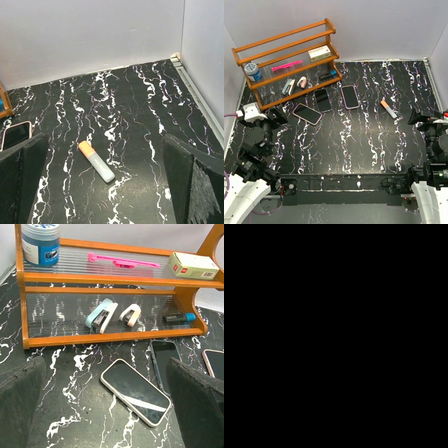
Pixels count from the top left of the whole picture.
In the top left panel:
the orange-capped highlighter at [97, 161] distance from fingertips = 0.300 m
